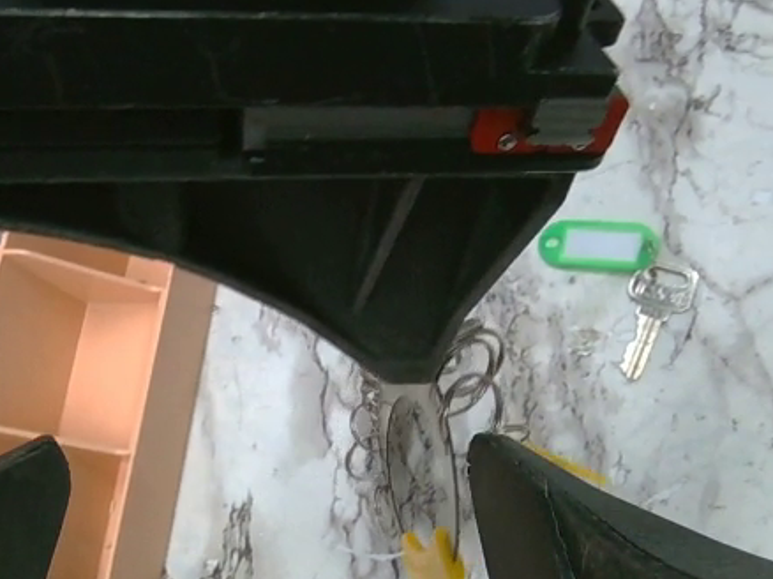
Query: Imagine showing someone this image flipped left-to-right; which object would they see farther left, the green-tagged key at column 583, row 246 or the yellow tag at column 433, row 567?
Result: the green-tagged key
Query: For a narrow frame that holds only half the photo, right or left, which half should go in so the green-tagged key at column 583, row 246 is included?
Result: right
